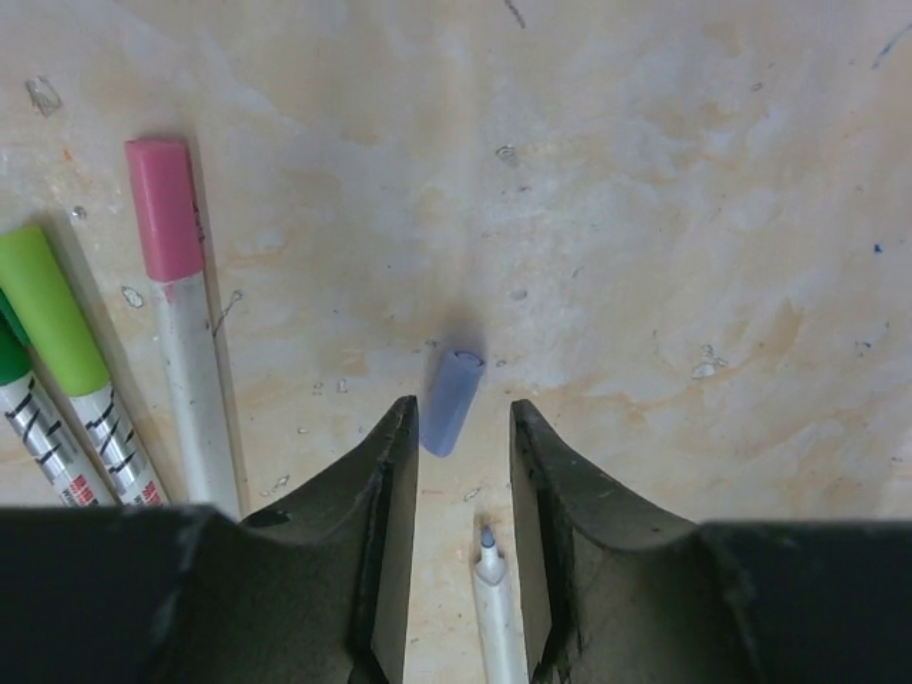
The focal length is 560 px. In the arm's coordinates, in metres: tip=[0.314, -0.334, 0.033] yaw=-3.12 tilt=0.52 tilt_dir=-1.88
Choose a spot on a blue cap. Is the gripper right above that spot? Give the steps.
Blue cap: pixel (460, 371)
Going straight down, the gripper lands at: (460, 397)
Gap right in the image ≈ 0.000 m
Gap up in the image ≈ 0.008 m
Image right, in the arm's axes = (cos(yaw), sin(yaw)) = (cos(-3.12), sin(-3.12)) = (-1.000, -0.022)
Image up, in the arm's axes = (-sin(yaw), cos(yaw)) = (0.022, -1.000)
Move = gap right * image right + gap up * image up = 0.000 * (-1.000, -0.022) + 0.008 * (0.022, -1.000) = (0.000, -0.008) m
New position = tip + move = (0.314, -0.334) + (0.000, -0.008) = (0.314, -0.342) m
Length of the move = sqrt(0.000^2 + (-0.008)^2) = 0.008 m
Lined up (within 0.02 m)? 0.008 < 0.02, so yes
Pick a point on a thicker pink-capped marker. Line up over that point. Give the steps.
Thicker pink-capped marker: pixel (160, 163)
Going straight down, the gripper lands at: (460, 397)
Gap right in the image ≈ -0.067 m
Gap up in the image ≈ 0.065 m
Image right, in the arm's axes = (cos(yaw), sin(yaw)) = (cos(-3.12), sin(-3.12)) = (-1.000, -0.022)
Image up, in the arm's axes = (-sin(yaw), cos(yaw)) = (0.022, -1.000)
Move = gap right * image right + gap up * image up = -0.067 * (-1.000, -0.022) + 0.065 * (0.022, -1.000) = (0.068, -0.064) m
New position = tip + move = (0.314, -0.334) + (0.068, -0.064) = (0.382, -0.398) m
Length of the move = sqrt(0.068^2 + (-0.064)^2) = 0.093 m
Lined up already (within 0.02 m)? 0.093 >= 0.02, so no
